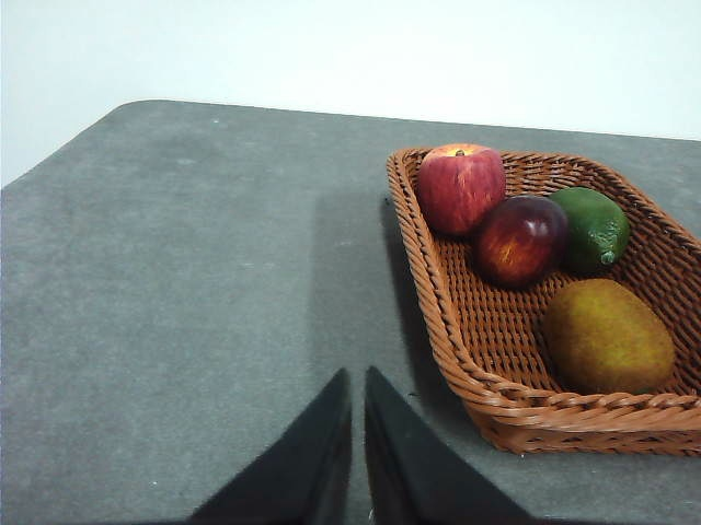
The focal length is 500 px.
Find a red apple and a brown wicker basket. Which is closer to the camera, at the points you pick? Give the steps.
Red apple: pixel (461, 183), depth ≈ 36.7 cm
Brown wicker basket: pixel (487, 345), depth ≈ 30.0 cm
Comparison: 30.0 < 36.7
Answer: brown wicker basket
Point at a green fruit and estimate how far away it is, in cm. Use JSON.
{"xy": [599, 229], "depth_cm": 34.5}
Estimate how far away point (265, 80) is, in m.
0.68
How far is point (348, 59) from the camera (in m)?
0.67
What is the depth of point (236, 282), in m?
0.35
